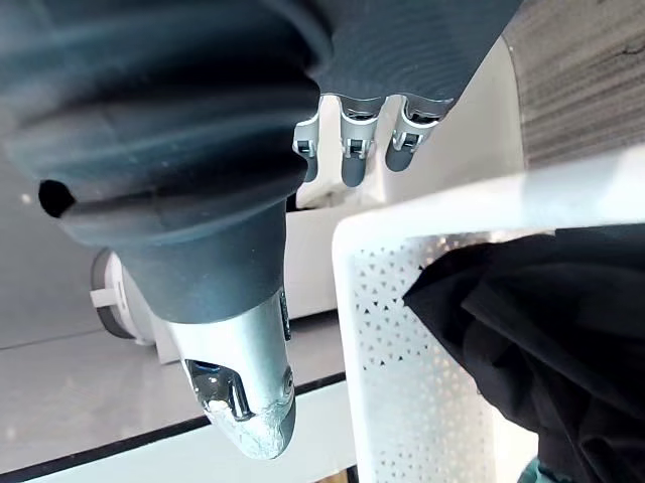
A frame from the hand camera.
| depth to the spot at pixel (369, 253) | 205 mm. |
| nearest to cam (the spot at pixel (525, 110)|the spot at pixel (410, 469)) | The spot at pixel (410, 469). |
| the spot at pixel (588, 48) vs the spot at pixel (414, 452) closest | The spot at pixel (414, 452). |
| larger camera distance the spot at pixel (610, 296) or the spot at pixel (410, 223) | The spot at pixel (410, 223). |
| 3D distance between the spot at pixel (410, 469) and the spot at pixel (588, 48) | 729 mm. |
